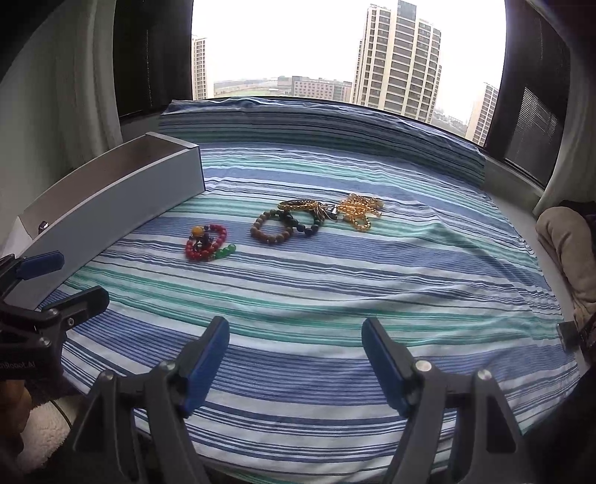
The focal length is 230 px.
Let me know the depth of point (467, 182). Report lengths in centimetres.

The camera is 61.3 cm from point (467, 182).

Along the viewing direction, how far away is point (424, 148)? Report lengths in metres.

That's 0.595 m.

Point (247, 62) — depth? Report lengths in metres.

Around 0.621 m.

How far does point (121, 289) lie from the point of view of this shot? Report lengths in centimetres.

Its depth is about 25.3 cm.

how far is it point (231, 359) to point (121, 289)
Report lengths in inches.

Roughly 7.6 in in a straight line.

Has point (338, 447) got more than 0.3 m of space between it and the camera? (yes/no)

No

